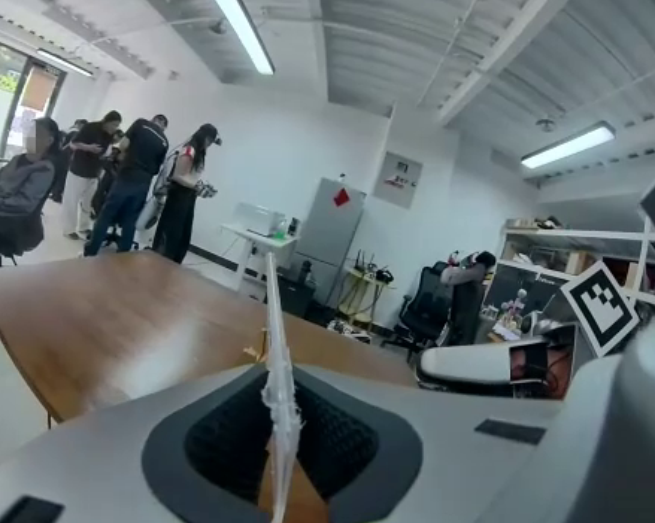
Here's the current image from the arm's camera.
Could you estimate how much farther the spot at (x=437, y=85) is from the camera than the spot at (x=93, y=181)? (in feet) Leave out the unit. 2.0
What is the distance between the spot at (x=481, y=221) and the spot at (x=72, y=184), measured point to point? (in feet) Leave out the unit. 16.8
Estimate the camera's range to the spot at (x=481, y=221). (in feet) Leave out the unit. 9.6
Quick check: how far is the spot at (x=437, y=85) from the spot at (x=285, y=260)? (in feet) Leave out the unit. 9.3
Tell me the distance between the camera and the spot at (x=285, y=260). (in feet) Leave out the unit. 9.7
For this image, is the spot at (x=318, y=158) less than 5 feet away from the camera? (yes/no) No.
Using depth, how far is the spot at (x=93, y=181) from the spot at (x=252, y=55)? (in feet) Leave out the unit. 7.3
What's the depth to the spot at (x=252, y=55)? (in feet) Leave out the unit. 5.5
